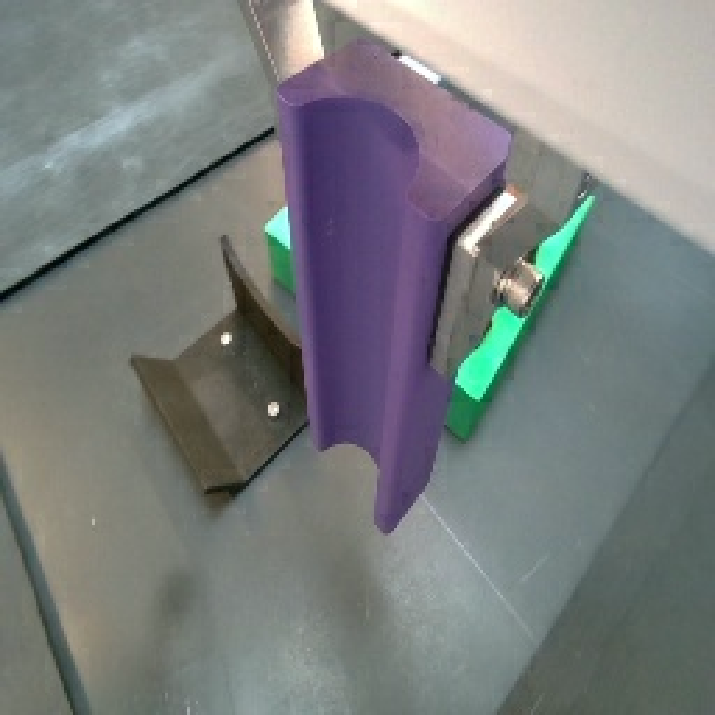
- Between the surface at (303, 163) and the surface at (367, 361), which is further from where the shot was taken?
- Probably the surface at (367, 361).
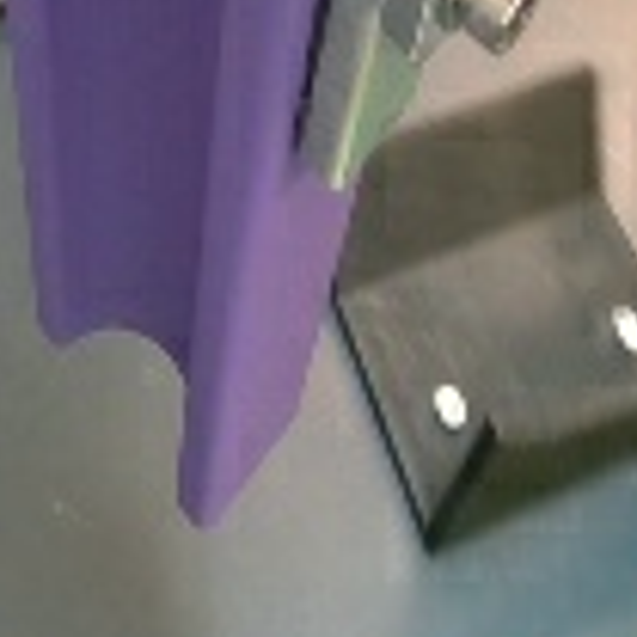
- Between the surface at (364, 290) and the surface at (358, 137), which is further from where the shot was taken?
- Probably the surface at (364, 290).
